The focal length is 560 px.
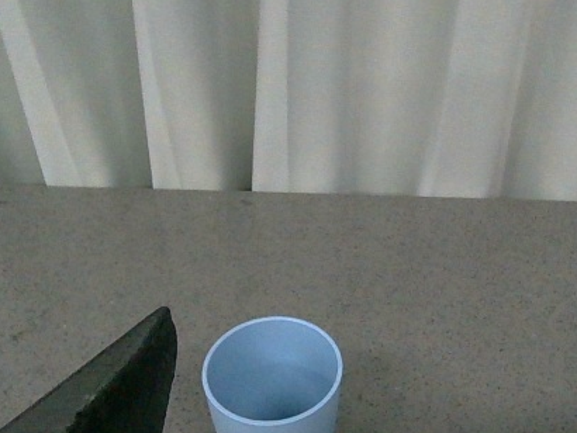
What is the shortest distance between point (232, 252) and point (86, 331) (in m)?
0.16

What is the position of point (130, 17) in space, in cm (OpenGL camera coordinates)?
(-17.3, 22.0, -63.6)

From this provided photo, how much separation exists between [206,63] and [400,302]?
33.9 cm

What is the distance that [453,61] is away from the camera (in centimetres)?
58.8

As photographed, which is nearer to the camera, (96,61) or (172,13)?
(172,13)

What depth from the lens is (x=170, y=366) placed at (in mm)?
102

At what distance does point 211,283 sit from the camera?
562 millimetres

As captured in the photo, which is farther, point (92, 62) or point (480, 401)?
point (92, 62)

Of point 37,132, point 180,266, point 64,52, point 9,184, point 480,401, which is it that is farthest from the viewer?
point 9,184

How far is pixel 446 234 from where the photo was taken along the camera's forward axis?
0.62 m

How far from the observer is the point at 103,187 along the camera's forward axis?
753 millimetres

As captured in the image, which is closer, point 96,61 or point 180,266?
point 180,266

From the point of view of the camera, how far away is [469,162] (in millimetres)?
661

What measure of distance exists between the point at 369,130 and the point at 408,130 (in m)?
0.05

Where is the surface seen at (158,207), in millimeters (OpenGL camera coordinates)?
(-156, 11, -701)

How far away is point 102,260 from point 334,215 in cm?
25.8

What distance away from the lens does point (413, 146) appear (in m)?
0.68

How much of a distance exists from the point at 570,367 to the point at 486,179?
0.29 metres

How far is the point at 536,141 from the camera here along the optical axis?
0.64 m

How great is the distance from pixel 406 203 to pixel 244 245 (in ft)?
0.69

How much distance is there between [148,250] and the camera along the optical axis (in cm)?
61.8

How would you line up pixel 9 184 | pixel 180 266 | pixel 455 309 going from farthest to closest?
pixel 9 184 > pixel 180 266 > pixel 455 309

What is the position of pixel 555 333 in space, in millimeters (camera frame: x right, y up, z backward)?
(235, -104, -473)
